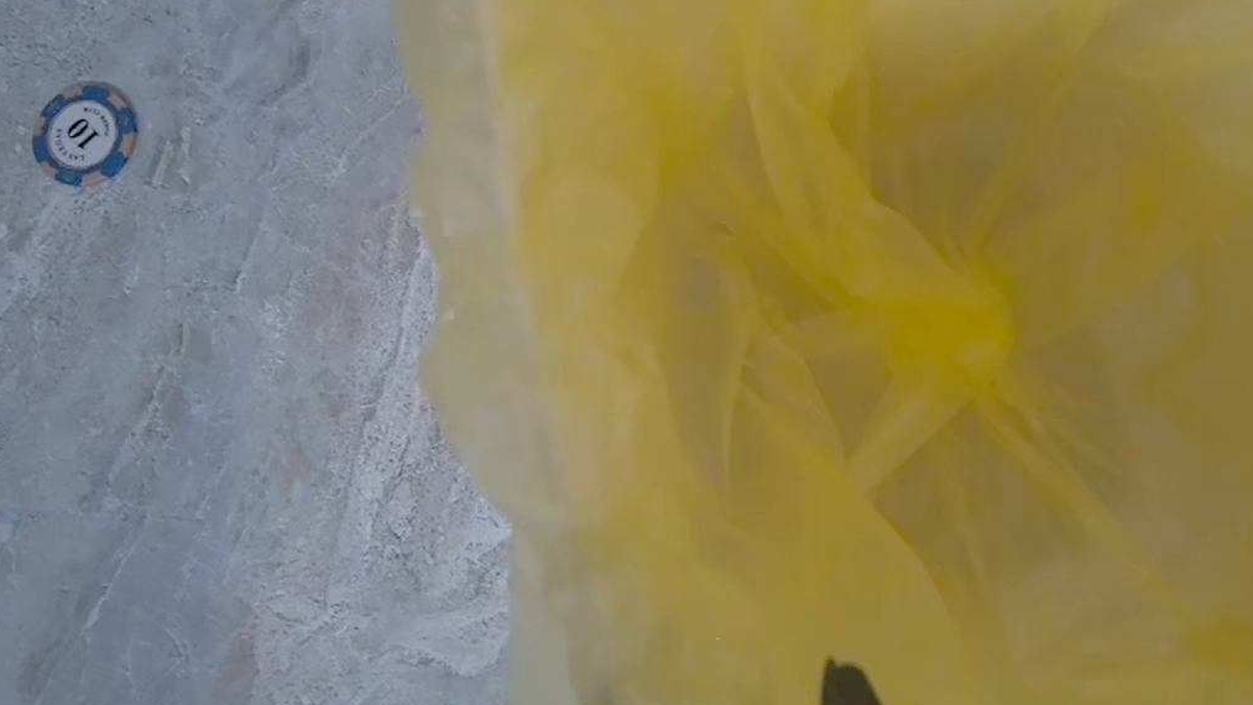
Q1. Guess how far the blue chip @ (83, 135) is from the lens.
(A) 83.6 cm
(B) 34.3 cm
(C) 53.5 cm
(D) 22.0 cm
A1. B

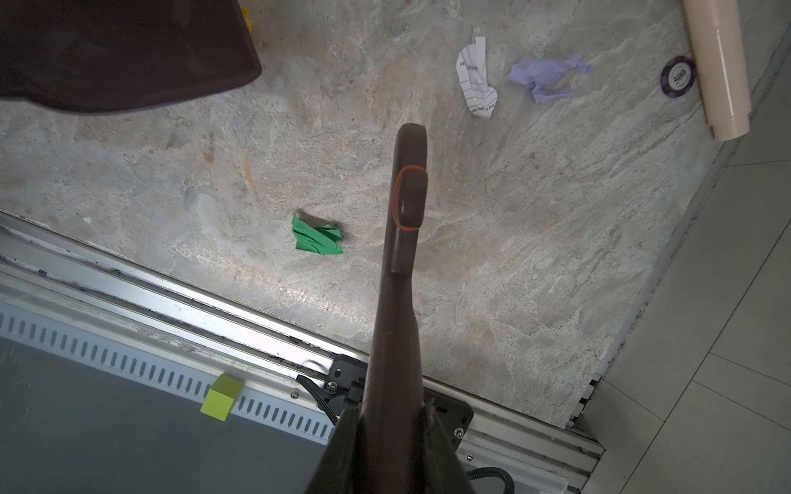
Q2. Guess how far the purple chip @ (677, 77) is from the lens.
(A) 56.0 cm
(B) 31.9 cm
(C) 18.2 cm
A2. B

